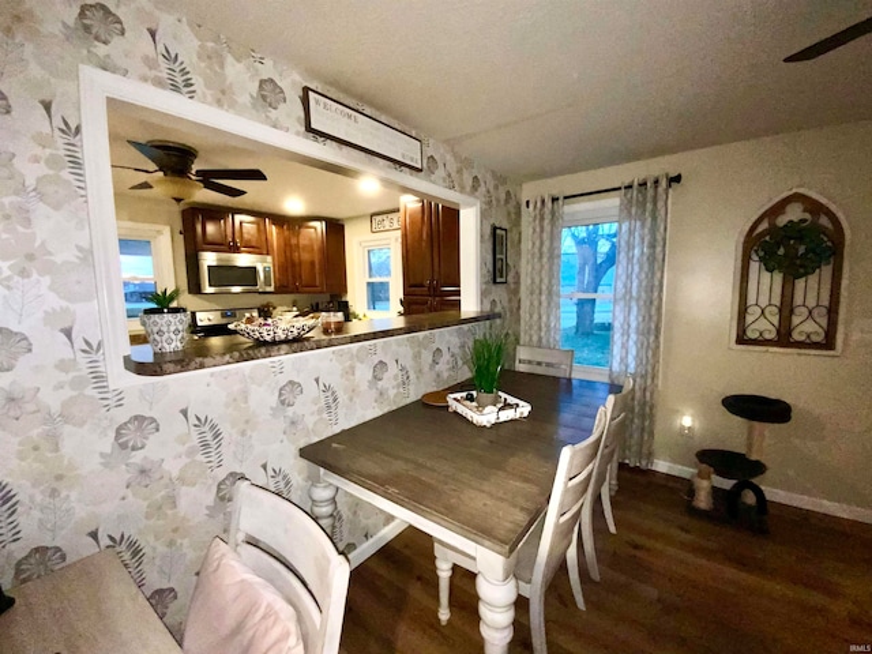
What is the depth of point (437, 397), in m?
1.934
